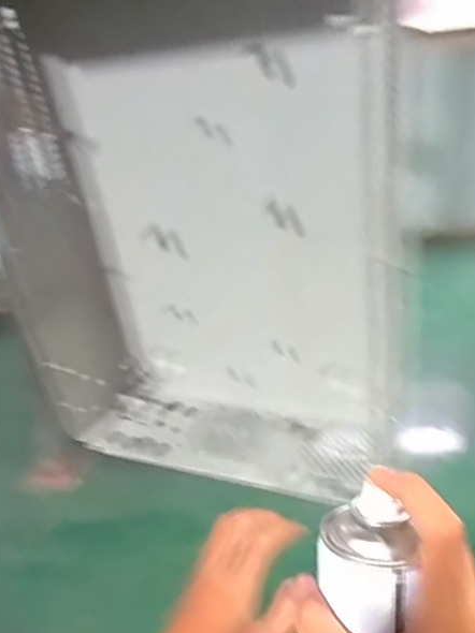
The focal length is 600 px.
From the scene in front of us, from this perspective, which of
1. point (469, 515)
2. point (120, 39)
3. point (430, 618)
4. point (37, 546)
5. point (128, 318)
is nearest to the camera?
point (430, 618)

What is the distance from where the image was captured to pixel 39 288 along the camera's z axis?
0.627m

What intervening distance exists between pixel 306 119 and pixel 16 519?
133.2 cm

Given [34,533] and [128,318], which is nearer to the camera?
[128,318]

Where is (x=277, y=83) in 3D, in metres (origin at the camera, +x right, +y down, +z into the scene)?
(0.029, -0.172, 0.470)

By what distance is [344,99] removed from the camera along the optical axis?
1.632 feet

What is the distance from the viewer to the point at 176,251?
58.0cm

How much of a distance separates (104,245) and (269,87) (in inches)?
9.20

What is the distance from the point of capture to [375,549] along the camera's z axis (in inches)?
11.87

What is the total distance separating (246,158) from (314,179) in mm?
61

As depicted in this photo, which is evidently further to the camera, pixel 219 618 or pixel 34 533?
pixel 34 533

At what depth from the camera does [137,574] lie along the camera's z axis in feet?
4.522

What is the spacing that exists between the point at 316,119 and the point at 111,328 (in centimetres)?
34.5

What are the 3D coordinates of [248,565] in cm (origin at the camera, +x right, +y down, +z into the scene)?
(0.9, 19.6, 45.2)

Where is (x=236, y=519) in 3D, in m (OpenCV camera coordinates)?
(-0.001, 0.170, 0.484)

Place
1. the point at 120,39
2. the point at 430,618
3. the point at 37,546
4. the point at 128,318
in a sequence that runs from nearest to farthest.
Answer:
the point at 430,618 < the point at 120,39 < the point at 128,318 < the point at 37,546

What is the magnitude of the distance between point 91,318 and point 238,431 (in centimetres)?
22.1

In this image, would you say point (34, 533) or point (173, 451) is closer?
point (173, 451)

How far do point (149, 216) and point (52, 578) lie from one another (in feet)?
3.788

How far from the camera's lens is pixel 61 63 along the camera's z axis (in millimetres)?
528

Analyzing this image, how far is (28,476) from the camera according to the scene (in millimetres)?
1513

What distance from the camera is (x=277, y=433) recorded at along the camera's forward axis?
1.976 ft

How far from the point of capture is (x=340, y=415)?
0.629 metres
